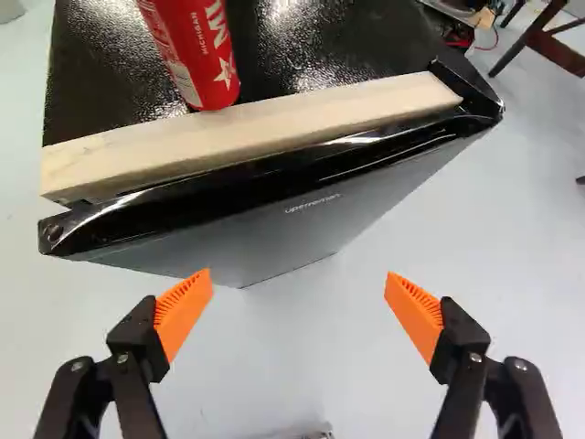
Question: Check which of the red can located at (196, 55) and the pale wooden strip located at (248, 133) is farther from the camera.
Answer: pale wooden strip

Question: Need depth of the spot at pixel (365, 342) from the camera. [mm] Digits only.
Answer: 903

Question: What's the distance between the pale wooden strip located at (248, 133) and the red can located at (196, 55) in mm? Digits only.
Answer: 68

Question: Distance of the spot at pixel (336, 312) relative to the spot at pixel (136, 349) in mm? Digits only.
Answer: 902

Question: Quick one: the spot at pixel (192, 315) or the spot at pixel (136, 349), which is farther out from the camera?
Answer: spot at pixel (192, 315)

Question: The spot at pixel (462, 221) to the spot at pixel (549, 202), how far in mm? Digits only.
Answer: 602

